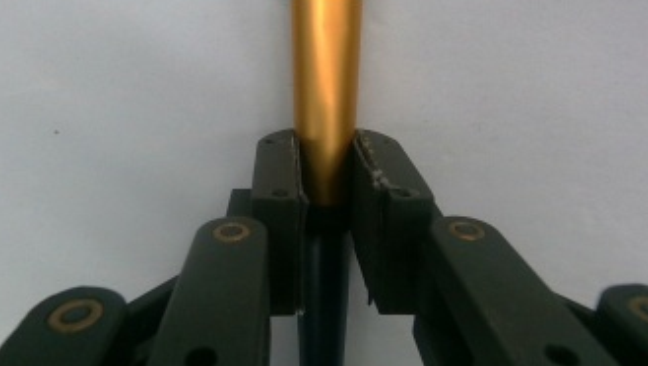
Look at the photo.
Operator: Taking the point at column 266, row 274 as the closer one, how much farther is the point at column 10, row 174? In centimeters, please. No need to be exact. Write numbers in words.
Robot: four centimetres
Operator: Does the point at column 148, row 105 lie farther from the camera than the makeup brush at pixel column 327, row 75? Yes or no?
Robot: yes
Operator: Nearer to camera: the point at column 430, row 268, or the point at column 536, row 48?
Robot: the point at column 430, row 268
